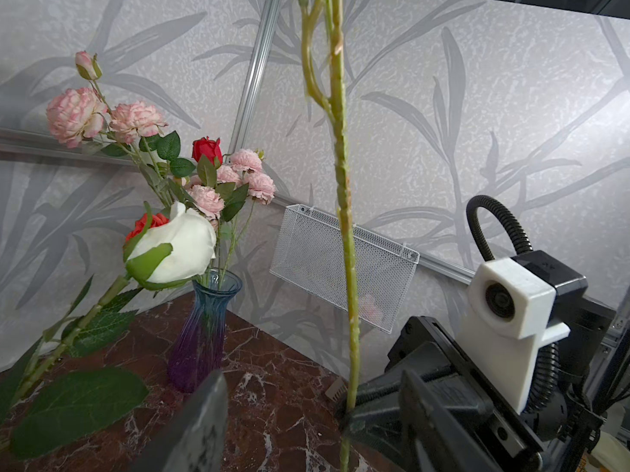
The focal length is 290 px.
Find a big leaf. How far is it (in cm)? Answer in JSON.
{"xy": [86, 399], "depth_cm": 14.8}
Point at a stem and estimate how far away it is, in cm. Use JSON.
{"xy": [120, 282], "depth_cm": 18.9}
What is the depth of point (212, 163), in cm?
52.7
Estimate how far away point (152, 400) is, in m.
0.544
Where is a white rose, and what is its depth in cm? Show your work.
Location: (172, 254)
Endpoints: (152, 227), (192, 276)
Span in the image = √((192 − 152)² + (276 − 227)²) = 63 px
Physical span ≈ 4.0 cm
Distance = focal length × physical span ÷ span in the image = 290 × 4.0 ÷ 63 = 18.4 cm
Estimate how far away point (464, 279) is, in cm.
69.2
